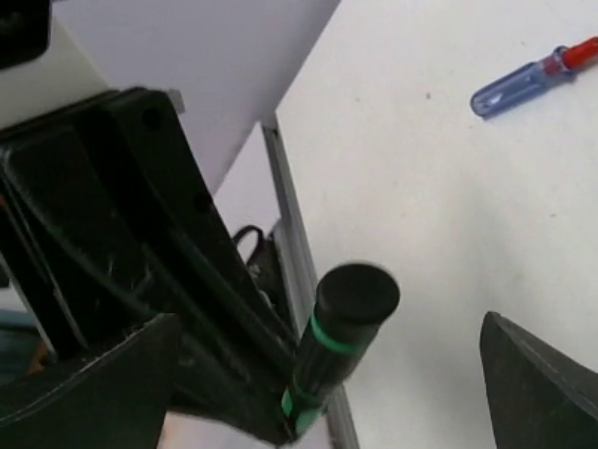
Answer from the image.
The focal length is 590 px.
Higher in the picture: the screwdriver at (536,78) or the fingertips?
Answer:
The screwdriver at (536,78).
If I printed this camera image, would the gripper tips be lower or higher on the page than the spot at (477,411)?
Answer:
Higher.
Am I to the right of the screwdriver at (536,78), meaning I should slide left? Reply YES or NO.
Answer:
NO
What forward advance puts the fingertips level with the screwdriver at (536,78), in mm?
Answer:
Roughly 257mm.
